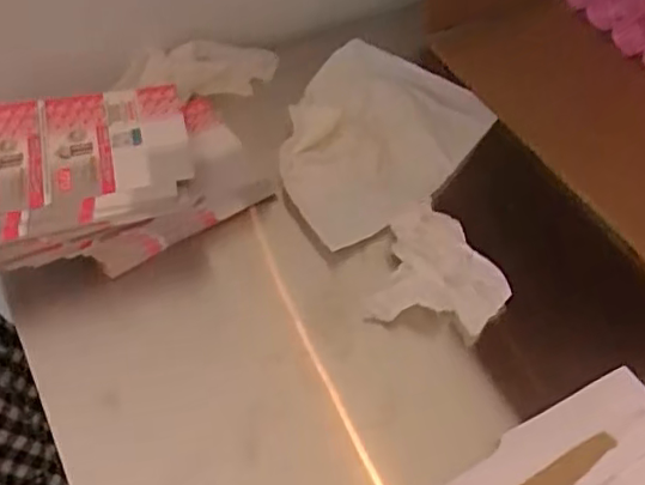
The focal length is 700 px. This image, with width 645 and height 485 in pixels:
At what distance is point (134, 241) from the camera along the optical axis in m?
0.395

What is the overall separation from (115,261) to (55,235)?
3.9 centimetres

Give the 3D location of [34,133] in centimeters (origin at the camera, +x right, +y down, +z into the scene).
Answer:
(-16.1, -6.1, 39.7)

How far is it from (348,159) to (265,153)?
2.28 inches

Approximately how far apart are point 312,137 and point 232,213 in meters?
0.077

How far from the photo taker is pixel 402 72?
1.650 ft

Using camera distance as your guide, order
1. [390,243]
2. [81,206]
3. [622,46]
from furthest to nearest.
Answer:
[622,46]
[390,243]
[81,206]

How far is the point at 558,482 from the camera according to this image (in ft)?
1.074

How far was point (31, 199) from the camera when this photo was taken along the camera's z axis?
0.372 m

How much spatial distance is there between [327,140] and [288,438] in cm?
20.1

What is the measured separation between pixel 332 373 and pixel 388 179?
14.5 cm

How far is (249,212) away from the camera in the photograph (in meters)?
0.426

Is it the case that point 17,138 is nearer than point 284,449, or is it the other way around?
point 284,449

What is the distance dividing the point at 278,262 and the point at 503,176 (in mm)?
167

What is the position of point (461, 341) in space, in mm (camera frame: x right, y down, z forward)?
(76, 54, 379)

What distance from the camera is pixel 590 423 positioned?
344 mm

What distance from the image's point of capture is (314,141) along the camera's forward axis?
45.5 cm

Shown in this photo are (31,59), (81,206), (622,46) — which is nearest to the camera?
(81,206)

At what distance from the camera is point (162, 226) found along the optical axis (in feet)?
1.287

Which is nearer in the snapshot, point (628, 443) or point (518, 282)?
point (628, 443)

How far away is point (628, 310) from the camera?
48.0 cm

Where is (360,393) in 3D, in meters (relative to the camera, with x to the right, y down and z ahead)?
(0.020, 0.077, 0.358)
